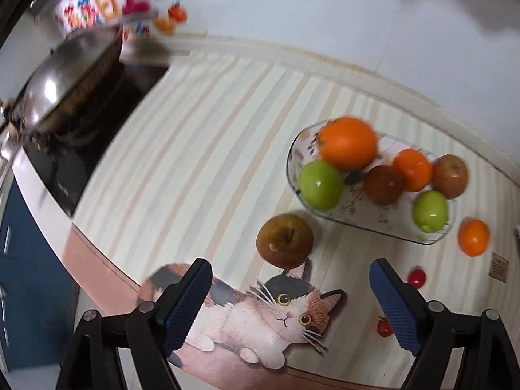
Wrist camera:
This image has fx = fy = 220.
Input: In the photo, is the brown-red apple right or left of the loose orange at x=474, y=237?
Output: left
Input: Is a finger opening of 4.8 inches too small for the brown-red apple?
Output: no
